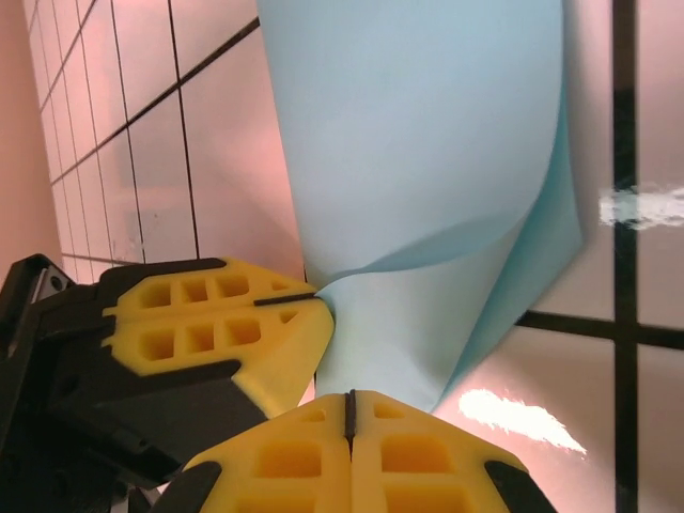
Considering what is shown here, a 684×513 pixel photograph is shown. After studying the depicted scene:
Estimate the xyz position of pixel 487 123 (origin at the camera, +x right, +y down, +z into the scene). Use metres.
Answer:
(0.033, -0.031, 0.095)

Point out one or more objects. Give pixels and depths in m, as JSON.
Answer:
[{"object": "sheet", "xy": [428, 160], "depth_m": 0.109}]

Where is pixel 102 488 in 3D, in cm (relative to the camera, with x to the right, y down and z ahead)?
(-7.0, 6.6, 12.1)

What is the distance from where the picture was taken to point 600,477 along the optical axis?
0.087 metres

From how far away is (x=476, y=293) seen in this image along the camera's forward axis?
4.06 inches

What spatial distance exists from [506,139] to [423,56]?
3.2cm

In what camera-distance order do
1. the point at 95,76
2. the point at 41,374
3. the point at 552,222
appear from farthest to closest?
the point at 95,76, the point at 41,374, the point at 552,222

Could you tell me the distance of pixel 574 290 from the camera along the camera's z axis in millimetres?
86

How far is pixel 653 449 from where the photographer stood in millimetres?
79

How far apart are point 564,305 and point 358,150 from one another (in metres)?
0.071

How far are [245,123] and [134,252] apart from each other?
0.199 meters

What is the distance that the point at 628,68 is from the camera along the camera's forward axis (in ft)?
0.242

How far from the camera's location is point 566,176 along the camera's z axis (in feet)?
0.276

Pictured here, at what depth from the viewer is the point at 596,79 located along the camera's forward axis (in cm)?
7.8

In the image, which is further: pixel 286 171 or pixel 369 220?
pixel 286 171

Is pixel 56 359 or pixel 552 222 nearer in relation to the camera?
pixel 552 222

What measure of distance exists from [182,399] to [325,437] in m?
0.057

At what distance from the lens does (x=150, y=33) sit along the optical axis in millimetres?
240
